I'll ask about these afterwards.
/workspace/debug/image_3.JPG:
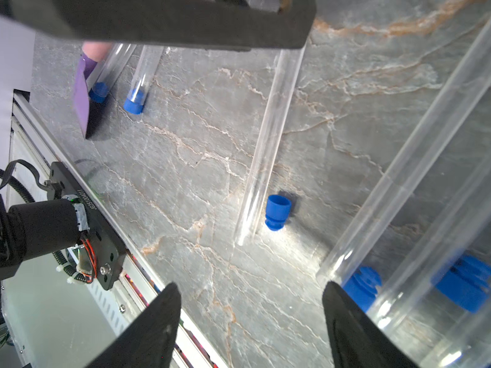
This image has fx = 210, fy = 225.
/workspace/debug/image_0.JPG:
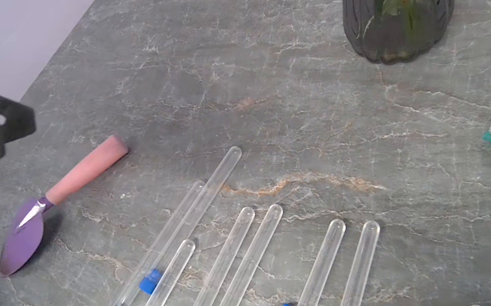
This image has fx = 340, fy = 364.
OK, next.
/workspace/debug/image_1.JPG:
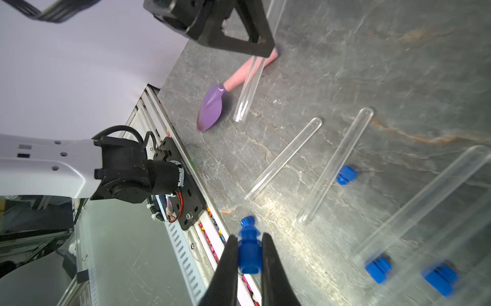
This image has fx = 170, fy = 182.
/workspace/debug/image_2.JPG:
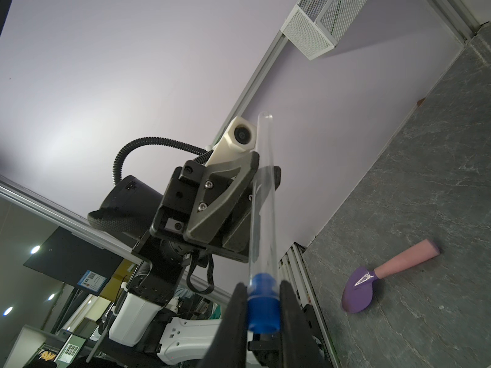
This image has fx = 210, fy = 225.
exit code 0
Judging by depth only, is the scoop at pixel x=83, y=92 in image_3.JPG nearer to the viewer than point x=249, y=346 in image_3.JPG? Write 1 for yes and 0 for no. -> 0
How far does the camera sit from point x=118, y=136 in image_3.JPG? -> 9.5 inches
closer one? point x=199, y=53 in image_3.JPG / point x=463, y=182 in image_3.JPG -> point x=463, y=182 in image_3.JPG
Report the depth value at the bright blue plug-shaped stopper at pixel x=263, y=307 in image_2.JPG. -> 3.3 inches
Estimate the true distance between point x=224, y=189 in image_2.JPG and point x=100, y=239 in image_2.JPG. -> 26.2 inches
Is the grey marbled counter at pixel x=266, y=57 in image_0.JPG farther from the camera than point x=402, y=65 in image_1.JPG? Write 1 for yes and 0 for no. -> 1
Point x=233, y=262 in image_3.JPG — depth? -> 6.8 inches
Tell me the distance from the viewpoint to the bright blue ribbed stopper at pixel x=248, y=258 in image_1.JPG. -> 3.3 inches
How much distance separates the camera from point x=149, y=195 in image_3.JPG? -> 8.7 inches
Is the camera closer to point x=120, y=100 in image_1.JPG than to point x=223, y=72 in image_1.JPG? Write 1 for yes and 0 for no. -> 0
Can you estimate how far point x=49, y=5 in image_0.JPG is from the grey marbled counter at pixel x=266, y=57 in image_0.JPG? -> 17.6 inches
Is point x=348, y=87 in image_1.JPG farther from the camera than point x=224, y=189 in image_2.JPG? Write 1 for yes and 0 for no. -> 1
